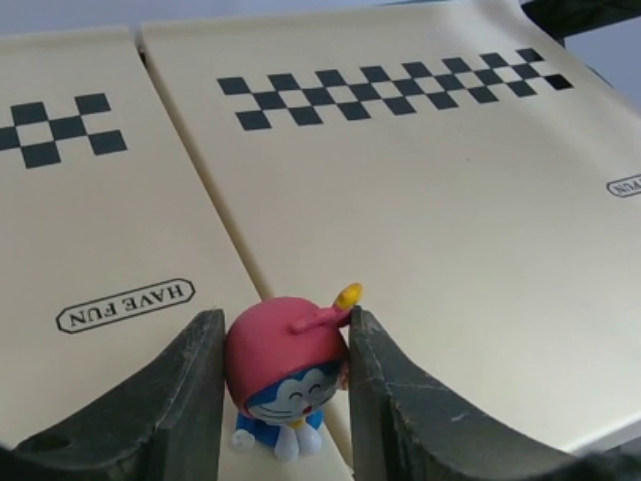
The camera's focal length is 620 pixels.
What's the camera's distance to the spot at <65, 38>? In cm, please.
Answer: 26.9 cm
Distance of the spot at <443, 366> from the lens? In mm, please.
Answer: 192 mm
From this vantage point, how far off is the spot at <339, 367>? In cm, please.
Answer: 13.7 cm
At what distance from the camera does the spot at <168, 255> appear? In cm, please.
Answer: 20.0 cm
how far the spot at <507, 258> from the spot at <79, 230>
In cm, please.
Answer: 15.2 cm
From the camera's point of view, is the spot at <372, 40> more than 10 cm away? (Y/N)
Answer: Y
